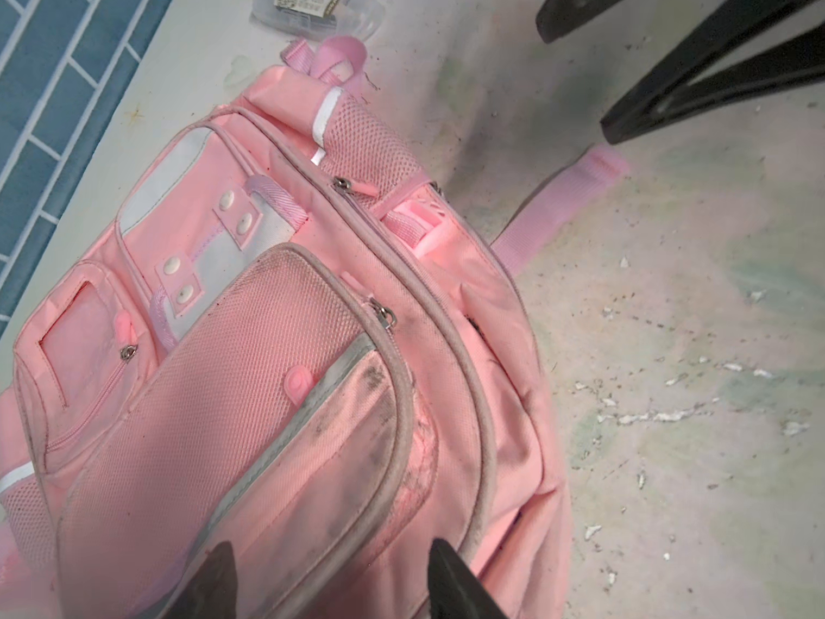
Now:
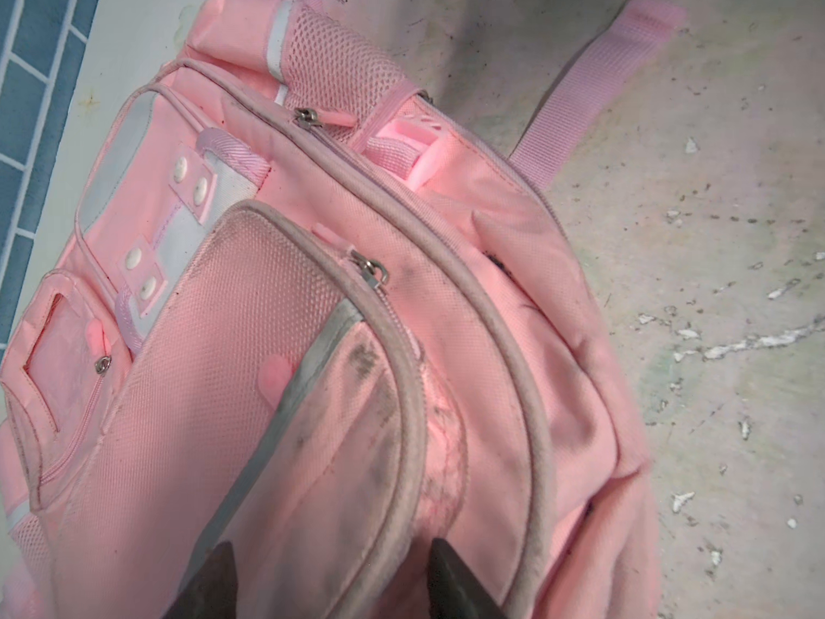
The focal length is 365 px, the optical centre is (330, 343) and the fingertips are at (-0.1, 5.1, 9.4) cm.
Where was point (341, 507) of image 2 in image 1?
[344, 480]
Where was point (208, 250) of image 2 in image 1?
[250, 275]
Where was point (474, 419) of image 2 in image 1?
[445, 433]
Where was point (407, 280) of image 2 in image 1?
[408, 326]
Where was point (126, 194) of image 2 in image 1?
[173, 210]
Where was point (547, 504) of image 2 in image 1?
[489, 496]
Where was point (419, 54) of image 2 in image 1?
[432, 145]
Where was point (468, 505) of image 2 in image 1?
[434, 493]
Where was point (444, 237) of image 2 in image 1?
[439, 299]
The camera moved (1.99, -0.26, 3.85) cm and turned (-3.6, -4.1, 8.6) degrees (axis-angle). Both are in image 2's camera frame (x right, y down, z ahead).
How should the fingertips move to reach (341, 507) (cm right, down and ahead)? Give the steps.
In image 1: (344, 480)
Lens distortion: small
Without the rotation = (344, 480) rotated by (3.6, 4.1, -8.6) degrees = (388, 450)
Parallax in y = 450 - 507 = -57 px
Pixels from centre = 450 - 343 = 107 px
Depth = (focal length * move down - pixels from centre * move ahead) / parallax = (365 * (-0.26) - 107 * 3.85) / (-57) = (-94.9 - 411.95) / (-57) = -506.85 / (-57) = 8.9 cm
Right of the camera: about 0.3 cm
Down from the camera: about 3.7 cm
Offset = (right, down, depth) - fingertips = (0.3, 3.7, 8.9) - (-0.1, 5.1, 9.4) = (0.4, -1.4, -0.5) cm
Would the fingertips close on that exact spot? maybe
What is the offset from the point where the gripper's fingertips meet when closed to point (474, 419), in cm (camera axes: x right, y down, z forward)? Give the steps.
In image 1: (445, 433)
Lens distortion: small, but non-square pixels can throw off triangulation
Depth: about 10.2 cm
Right of the camera = (x - centre x) * depth / focal length = (474 - 330) * 10.2 / 365 = 4.0 cm
Down from the camera = (y - centre y) * depth / focal length = (419 - 343) * 10.2 / 365 = 2.1 cm
Offset = (right, down, depth) - fingertips = (4.0, 2.1, 10.2) - (-0.1, 5.1, 9.4) = (4.1, -3.0, 0.8) cm
Would the fingertips close on that exact spot? no
